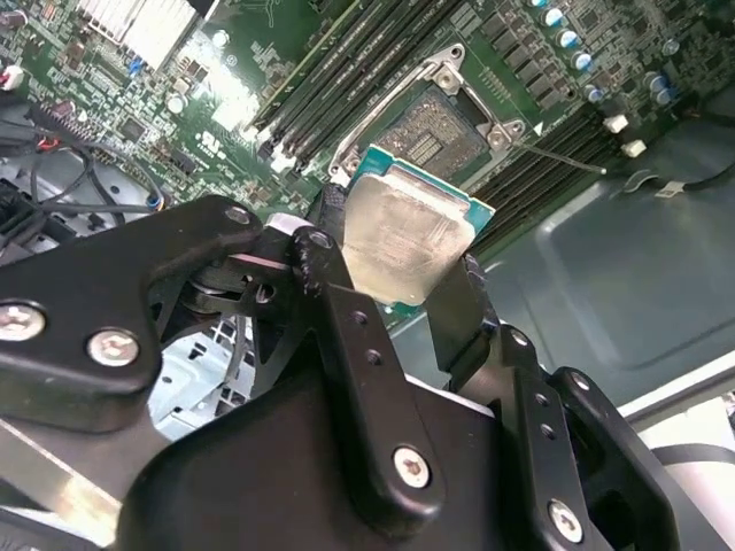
depth of the spot at <92, 241>
=> 0.075 metres
the depth at the spot at <289, 169>?
=> 0.266 metres
Given the spot at <423, 183> and the spot at <503, 396>, return the one closer to the camera.
=> the spot at <503, 396>
closest to cam between the spot at <710, 287> and the spot at <351, 210>?
=> the spot at <351, 210>
Range to the spot at <286, 511>?
=> 0.056 metres
